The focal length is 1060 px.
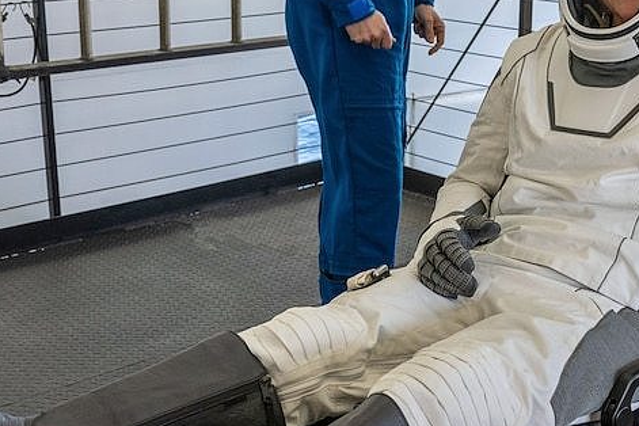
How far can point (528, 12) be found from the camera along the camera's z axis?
366cm

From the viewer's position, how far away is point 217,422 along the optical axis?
5.03 feet

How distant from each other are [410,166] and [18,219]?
94.2 inches

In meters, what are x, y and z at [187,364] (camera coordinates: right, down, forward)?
(-0.19, 0.22, 1.60)

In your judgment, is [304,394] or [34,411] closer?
[304,394]

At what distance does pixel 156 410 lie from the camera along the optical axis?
1.51m

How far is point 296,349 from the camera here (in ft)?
5.30

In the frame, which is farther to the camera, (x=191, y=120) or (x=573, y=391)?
(x=191, y=120)

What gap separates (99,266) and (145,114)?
2.45 meters

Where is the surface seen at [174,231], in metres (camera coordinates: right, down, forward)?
(-0.51, 0.06, 3.78)

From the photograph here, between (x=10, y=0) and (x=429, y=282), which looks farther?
(x=10, y=0)

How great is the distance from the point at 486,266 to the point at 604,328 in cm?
26

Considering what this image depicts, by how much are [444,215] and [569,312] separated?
0.38m

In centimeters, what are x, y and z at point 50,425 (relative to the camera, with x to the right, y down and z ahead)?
(-36, 29, 149)

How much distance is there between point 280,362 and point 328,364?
8cm

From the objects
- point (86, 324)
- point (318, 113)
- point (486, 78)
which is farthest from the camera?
point (486, 78)

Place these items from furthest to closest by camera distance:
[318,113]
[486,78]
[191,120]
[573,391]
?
[486,78] → [191,120] → [318,113] → [573,391]

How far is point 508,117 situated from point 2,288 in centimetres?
195

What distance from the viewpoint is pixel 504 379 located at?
144 cm

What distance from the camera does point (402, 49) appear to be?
8.28ft

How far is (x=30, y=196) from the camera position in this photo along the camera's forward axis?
5.72 m

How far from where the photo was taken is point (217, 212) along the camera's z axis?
3966 millimetres

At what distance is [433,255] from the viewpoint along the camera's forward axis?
171 centimetres
